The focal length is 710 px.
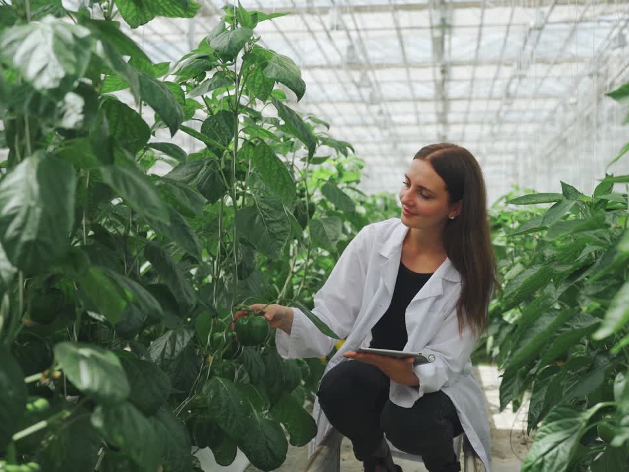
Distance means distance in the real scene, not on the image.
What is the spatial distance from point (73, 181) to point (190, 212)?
544 millimetres

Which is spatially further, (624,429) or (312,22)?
(312,22)

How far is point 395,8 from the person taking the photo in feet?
26.5

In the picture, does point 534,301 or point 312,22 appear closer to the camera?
point 534,301

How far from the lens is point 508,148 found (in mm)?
18216

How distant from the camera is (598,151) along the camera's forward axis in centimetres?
694

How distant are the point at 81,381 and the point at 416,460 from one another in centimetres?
163

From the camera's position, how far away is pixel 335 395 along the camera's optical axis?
1.92 metres

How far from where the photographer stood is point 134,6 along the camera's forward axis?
1209 mm

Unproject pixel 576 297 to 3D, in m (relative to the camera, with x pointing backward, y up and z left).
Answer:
(-1.39, -0.12, -0.52)

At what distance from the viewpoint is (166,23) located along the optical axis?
25.3 feet

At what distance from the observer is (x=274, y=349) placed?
1.99 meters

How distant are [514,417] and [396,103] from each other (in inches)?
421

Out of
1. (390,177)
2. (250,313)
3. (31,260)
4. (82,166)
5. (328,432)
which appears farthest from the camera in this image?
(390,177)

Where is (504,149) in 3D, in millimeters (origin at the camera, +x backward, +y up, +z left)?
(-17804, 2190, -4821)

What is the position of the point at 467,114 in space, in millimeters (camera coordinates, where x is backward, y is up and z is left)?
(-14234, 2464, -3101)

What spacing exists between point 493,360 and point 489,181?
58.9 ft

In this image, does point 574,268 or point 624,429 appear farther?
point 574,268

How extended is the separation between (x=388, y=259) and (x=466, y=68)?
9554mm

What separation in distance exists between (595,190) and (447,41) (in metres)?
8.82

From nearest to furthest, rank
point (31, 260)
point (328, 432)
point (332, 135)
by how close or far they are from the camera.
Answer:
1. point (31, 260)
2. point (328, 432)
3. point (332, 135)

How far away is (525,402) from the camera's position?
11.2 ft

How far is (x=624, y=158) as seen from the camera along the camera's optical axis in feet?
18.7
